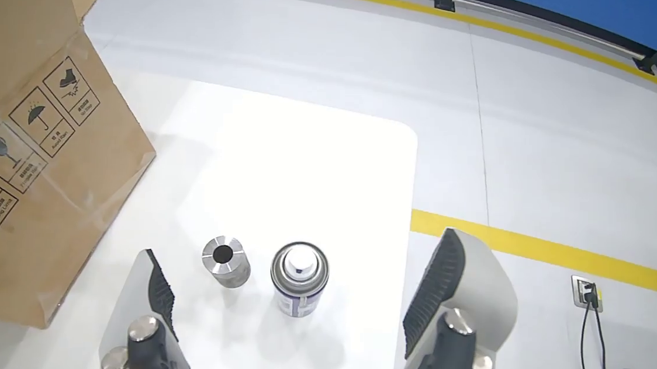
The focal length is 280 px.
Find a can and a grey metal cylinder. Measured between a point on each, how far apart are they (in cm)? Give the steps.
Can: at (300, 271), depth ~ 21.3 cm
Grey metal cylinder: at (224, 258), depth ~ 26.1 cm
Offset in the image plane ~ 7.1 cm
Depth offset = 26.1 - 21.3 = 4.8 cm
Straight-line distance = sqrt(offset in the image plane**2 + depth offset**2) = sqrt(7.1**2 + 4.8**2) = 8.6 cm
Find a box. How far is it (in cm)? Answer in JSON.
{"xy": [45, 149], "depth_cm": 22.5}
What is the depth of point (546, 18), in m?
1.68
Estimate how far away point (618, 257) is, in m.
1.01
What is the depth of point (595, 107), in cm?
139.4
